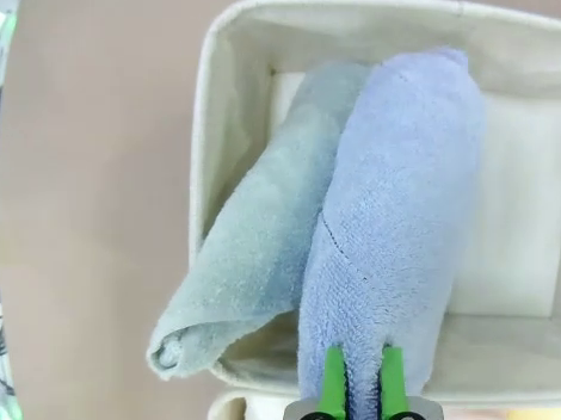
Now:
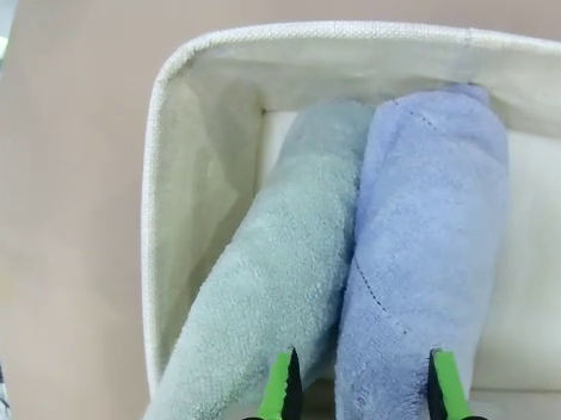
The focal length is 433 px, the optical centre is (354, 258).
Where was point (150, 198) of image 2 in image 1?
[201, 127]
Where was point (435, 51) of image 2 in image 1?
[431, 19]
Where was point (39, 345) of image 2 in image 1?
[46, 301]
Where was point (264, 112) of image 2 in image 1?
[273, 73]
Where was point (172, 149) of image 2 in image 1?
[216, 90]
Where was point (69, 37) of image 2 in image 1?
[82, 8]
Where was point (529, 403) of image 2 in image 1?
[508, 326]
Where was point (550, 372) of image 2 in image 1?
[525, 301]
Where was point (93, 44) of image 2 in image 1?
[107, 14]
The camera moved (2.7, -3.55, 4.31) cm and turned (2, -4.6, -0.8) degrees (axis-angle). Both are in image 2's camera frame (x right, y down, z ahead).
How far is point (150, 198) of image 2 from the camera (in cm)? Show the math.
In image 1: (201, 127)
Lens distortion: too large to triangulate
Depth ≈ 17.4 cm
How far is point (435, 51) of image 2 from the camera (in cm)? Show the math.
In image 1: (431, 19)
Lens distortion: too large to triangulate
Depth ≈ 16.9 cm
